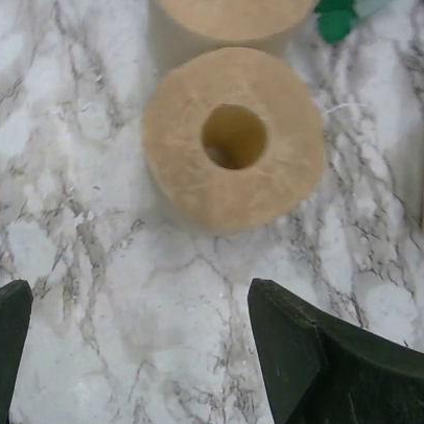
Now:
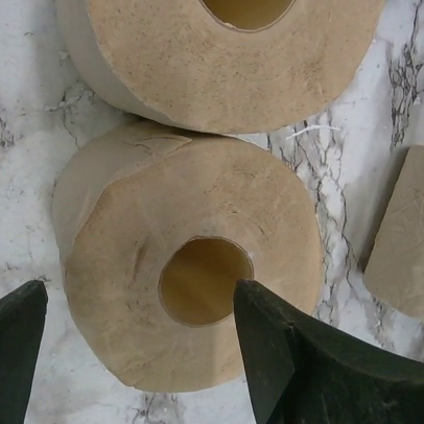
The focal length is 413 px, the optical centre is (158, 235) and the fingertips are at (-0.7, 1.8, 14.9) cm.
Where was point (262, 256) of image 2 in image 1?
[273, 120]
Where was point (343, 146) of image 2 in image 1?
[374, 119]
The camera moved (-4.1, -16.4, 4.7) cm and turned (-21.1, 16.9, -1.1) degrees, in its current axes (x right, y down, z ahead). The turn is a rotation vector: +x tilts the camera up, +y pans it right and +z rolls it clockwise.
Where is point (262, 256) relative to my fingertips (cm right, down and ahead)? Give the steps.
Match in image 1: (273, 120)
Lens distortion: small
Without the rotation = (273, 120) rotated by (21.1, -16.9, 1.1) degrees = (161, -62)
Shift in y = -62 - 256 = -318 px
Pixels from centre = -62 - 235 = -297 px
Depth = (focal length × move down - pixels from centre × move ahead) / shift = (413 × (-16.4) - (-297) × 4.7) / (-318) = (-6773.2 - (-1395.9)) / (-318) = -5377.3 / (-318) = 16.9 cm
Right of the camera = (x - centre x) × depth / focal length = (262 - 158) × 16.9 / 413 = 4.3 cm
Down from the camera = (y - centre y) × depth / focal length = (256 - 235) × 16.9 / 413 = 0.9 cm
Offset = (right, down, depth) - fingertips = (4.3, 0.9, 16.9) - (-0.7, 1.8, 14.9) = (5.0, -0.9, 2.0) cm
If I closed now, would that point be between the fingertips? no
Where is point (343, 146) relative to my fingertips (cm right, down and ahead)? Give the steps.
Match in image 1: (374, 119)
Lens distortion: small
Without the rotation = (374, 119) rotated by (21.1, -16.9, 1.1) degrees = (263, -45)
Shift in y = -45 - 146 = -191 px
Pixels from centre = -45 - 235 = -280 px
Depth = (focal length × move down - pixels from centre × move ahead) / shift = (413 × (-16.4) - (-280) × 4.7) / (-191) = (-6773.2 - (-1316)) / (-191) = -5457.2 / (-191) = 28.6 cm
Right of the camera = (x - centre x) × depth / focal length = (343 - 158) × 28.6 / 413 = 12.8 cm
Down from the camera = (y - centre y) × depth / focal length = (146 - 235) × 28.6 / 413 = -6.2 cm
Offset = (right, down, depth) - fingertips = (12.8, -6.2, 28.6) - (-0.7, 1.8, 14.9) = (13.5, -8.0, 13.7) cm
If I closed now, would that point be between the fingertips? no
